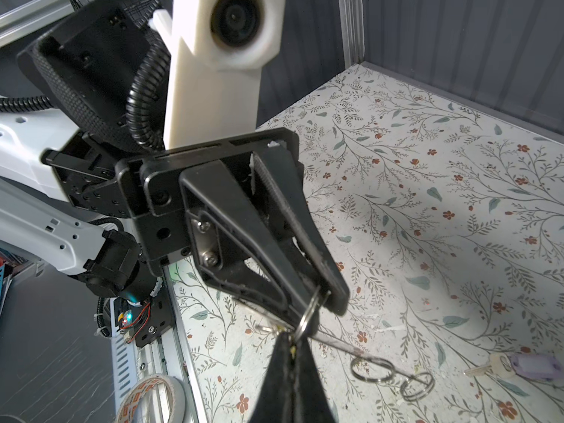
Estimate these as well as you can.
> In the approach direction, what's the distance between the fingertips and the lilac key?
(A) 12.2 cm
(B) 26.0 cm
(A) 12.2 cm
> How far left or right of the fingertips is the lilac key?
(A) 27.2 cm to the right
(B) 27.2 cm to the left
(A) 27.2 cm to the right
